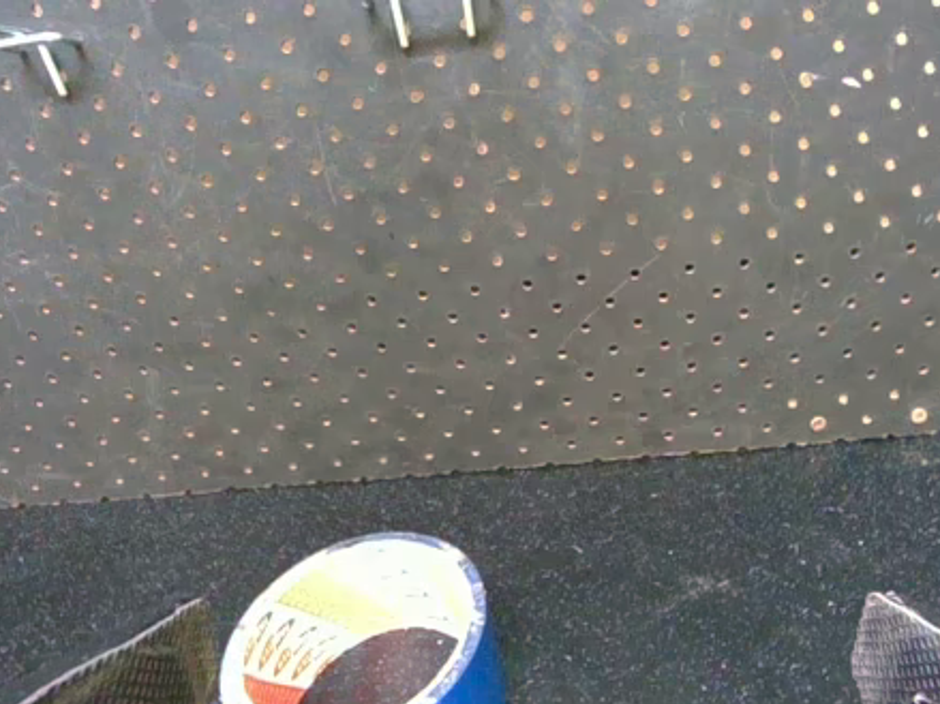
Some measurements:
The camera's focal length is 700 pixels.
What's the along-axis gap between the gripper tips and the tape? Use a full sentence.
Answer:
The tape lies ahead of the gripper tips, along the gripper axis, by 12.0 cm.
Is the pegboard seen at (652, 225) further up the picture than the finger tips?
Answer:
Yes.
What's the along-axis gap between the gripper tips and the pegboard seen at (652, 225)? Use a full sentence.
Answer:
The pegboard lies ahead of the gripper tips, along the gripper axis, by 25.3 cm.
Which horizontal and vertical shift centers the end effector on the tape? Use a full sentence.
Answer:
The gripper is lined up with the tape once it moves 7.3 cm left and 15.5 cm down.
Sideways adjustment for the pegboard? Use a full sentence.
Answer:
The lateral shift required before the jaws line up with the pegboard is 4.9 cm right.
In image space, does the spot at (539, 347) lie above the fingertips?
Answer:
Yes.
